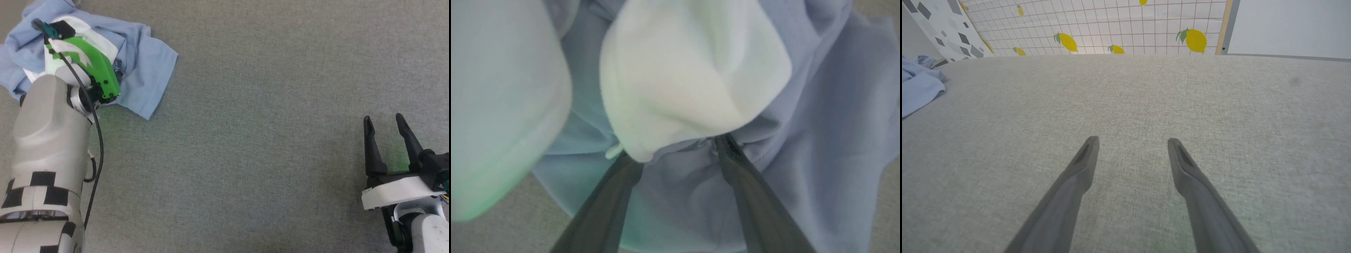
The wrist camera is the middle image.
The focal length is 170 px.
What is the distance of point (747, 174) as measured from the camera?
2.76 inches

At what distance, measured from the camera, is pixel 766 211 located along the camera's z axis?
0.06 meters

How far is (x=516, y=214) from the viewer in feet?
0.31

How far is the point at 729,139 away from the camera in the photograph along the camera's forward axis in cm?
9.0

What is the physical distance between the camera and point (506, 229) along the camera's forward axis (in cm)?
9.7

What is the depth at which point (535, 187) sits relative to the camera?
9.4cm

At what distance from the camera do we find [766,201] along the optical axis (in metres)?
0.06

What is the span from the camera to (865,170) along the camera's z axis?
0.269 ft
